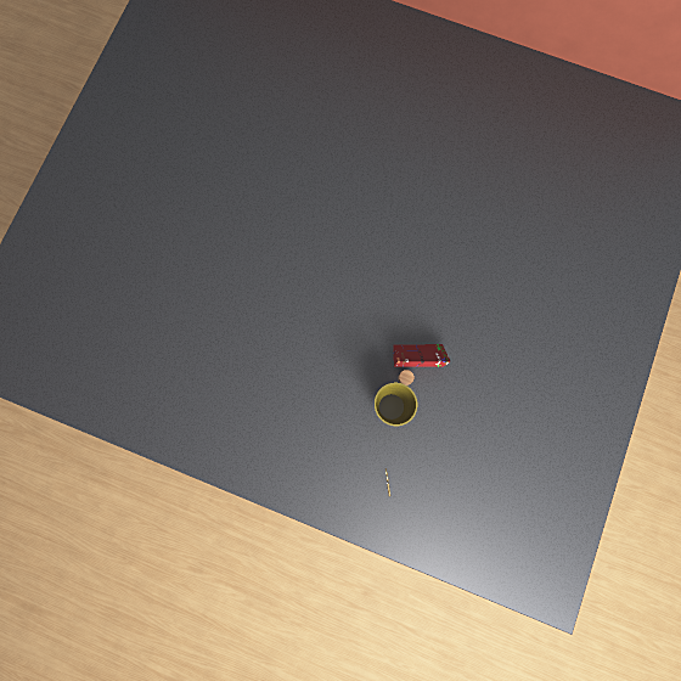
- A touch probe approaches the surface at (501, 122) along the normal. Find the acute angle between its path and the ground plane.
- 90 deg.
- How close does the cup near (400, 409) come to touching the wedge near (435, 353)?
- 4.5 centimetres.
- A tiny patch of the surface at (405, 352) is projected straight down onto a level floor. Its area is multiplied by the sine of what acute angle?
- 32 deg.
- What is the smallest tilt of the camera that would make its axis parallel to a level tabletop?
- 80 deg.
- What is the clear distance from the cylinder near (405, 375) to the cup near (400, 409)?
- 1.9 centimetres.
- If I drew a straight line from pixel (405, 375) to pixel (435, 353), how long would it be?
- 7.5 centimetres.
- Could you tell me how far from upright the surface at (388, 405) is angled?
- 89 deg.
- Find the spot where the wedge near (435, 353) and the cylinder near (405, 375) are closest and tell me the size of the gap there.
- 1.0 centimetres.
